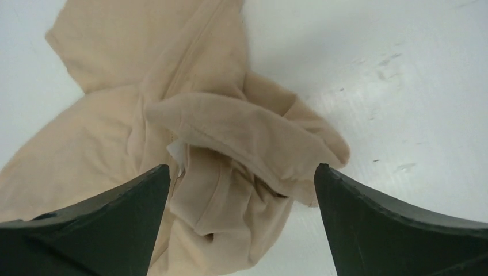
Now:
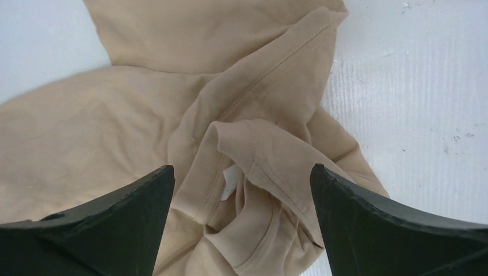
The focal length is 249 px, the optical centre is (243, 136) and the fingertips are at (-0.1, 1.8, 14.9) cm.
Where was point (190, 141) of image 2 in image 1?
[142, 133]
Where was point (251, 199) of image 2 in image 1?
[195, 161]
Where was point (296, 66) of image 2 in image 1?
[210, 39]
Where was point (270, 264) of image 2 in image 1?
[228, 219]
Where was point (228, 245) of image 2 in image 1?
[181, 208]
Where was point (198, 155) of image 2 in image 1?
[147, 142]
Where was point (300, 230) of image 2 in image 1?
[257, 185]
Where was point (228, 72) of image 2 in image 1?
[157, 62]
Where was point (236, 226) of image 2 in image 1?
[185, 190]
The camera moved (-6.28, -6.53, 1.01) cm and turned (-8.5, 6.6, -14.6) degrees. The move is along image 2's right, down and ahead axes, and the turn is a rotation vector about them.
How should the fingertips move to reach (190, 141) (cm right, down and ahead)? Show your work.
Same point in image 1: (142, 133)
Lens distortion: small
Without the rotation = (142, 133) rotated by (8.5, -6.6, 14.6) degrees = (114, 63)
Shift in y = 63 - 141 = -78 px
Pixels from centre = 63 - 136 = -73 px
Depth = (focal length * move down - pixels from centre * move ahead) / shift = (249 * (-6.53) - (-73) * 1.01) / (-78) = (-1625.97 - (-73.73)) / (-78) = -1552.24 / (-78) = 19.9 cm
Right of the camera = (x - centre x) * depth / focal length = (190 - 243) * 19.9 / 249 = -4.2 cm
Down from the camera = (y - centre y) * depth / focal length = (141 - 136) * 19.9 / 249 = 0.4 cm
Offset = (right, down, depth) - fingertips = (-4.2, 0.4, 19.9) - (-0.1, 1.8, 14.9) = (-4.1, -1.4, 5.0) cm
Is that point where the fingertips would close? no
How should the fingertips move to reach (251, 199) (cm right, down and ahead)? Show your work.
Same point in image 1: (195, 161)
Lens distortion: small
Without the rotation = (195, 161) rotated by (8.5, -6.6, 14.6) degrees = (165, 108)
Shift in y = 108 - 199 = -91 px
Pixels from centre = 108 - 136 = -28 px
Depth = (focal length * move down - pixels from centre * move ahead) / shift = (249 * (-6.53) - (-28) * 1.01) / (-91) = (-1625.97 - (-28.28)) / (-91) = -1597.69 / (-91) = 17.6 cm
Right of the camera = (x - centre x) * depth / focal length = (251 - 243) * 17.6 / 249 = 0.6 cm
Down from the camera = (y - centre y) * depth / focal length = (199 - 136) * 17.6 / 249 = 4.5 cm
Offset = (right, down, depth) - fingertips = (0.6, 4.5, 17.6) - (-0.1, 1.8, 14.9) = (0.7, 2.7, 2.7) cm
Is that point where the fingertips would close? no
